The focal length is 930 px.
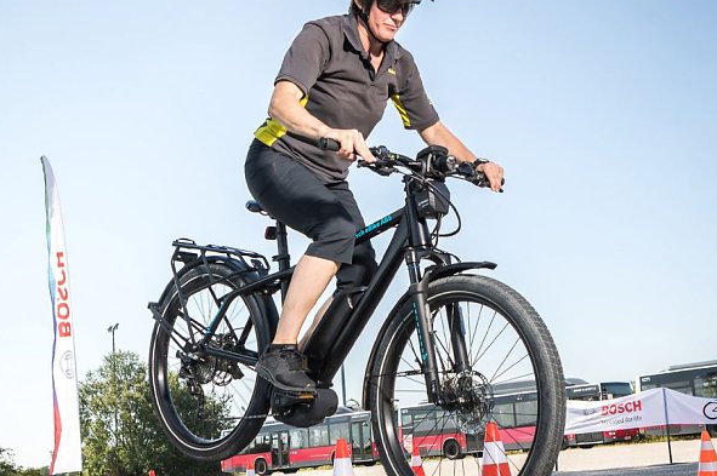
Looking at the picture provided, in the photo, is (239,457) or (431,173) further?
(239,457)

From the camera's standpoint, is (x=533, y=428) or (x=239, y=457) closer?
(x=533, y=428)

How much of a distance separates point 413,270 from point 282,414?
0.95 meters

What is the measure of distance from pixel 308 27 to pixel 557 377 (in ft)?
6.49

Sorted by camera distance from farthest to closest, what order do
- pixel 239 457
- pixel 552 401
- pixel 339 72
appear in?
pixel 239 457
pixel 339 72
pixel 552 401

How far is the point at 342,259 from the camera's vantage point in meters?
4.51

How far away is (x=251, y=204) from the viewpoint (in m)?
5.02

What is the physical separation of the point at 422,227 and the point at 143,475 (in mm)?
28537

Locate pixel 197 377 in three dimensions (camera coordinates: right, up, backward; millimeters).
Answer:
(-917, -794, -5336)

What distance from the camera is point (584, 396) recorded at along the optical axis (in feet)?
111

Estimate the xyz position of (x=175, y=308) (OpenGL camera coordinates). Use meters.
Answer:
(-1.10, -0.42, -5.62)

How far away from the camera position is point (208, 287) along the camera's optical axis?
5.46 meters

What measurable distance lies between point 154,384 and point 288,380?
1.55 metres

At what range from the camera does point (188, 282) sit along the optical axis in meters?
5.51

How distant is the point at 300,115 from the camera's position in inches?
164

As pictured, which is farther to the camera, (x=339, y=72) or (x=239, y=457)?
(x=239, y=457)

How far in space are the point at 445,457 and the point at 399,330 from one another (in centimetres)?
74

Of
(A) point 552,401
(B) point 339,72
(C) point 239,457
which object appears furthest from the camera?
(C) point 239,457

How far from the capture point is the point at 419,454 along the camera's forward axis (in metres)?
4.74

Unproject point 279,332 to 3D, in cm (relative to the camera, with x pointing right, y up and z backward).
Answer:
(-39, -46, -457)

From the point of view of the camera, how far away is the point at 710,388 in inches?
1196

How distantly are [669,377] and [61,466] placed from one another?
22.6 metres

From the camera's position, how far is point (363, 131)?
4.64 meters
